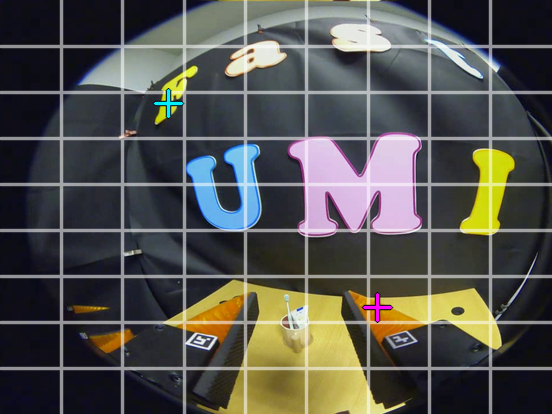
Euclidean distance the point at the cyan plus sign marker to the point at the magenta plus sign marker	95.6 centimetres
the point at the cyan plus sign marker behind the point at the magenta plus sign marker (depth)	49.7 centimetres
